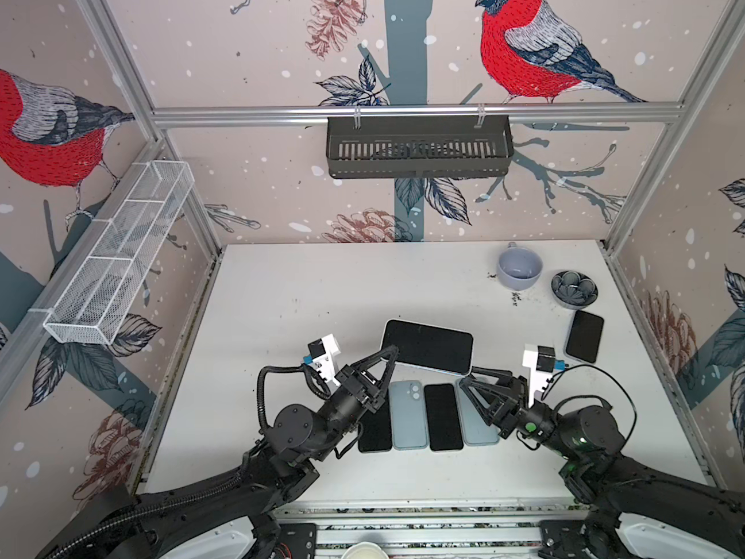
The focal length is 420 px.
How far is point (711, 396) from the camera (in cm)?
90.6
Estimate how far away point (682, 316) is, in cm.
98.0
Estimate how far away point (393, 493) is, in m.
0.808
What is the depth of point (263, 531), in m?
0.632
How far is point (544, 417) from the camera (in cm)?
64.5
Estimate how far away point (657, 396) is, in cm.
94.5
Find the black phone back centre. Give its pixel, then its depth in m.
(443, 422), 0.891 m
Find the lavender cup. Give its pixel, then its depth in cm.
(519, 268), 114.6 cm
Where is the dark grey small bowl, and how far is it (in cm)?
(572, 289), 111.7 cm
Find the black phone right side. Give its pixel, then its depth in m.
(584, 342), 1.017 m
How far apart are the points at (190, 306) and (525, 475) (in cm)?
95.5
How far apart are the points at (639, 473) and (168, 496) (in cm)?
60.9
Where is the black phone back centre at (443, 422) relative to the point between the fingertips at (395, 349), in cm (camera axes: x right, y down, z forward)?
10.5, 18.9, 20.2
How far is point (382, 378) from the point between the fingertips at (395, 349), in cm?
5.9
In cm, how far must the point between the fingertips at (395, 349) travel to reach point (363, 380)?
7.7
